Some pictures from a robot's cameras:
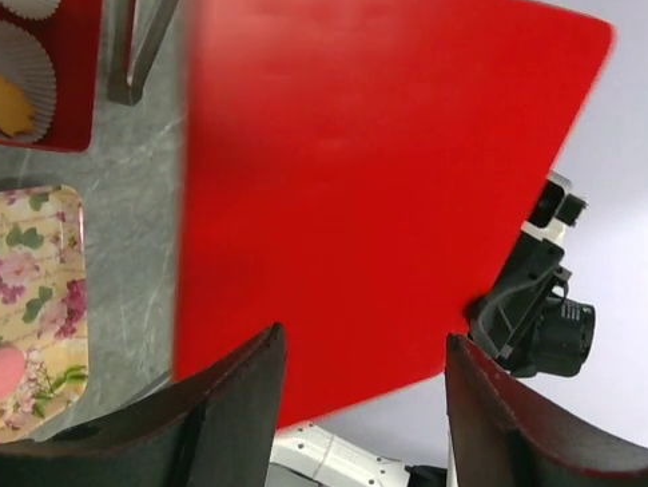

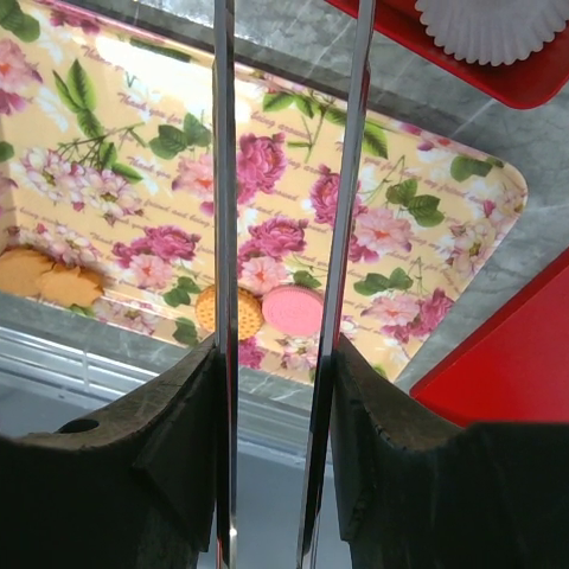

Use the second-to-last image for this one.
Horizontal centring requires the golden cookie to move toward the right.
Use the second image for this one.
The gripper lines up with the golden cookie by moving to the left.
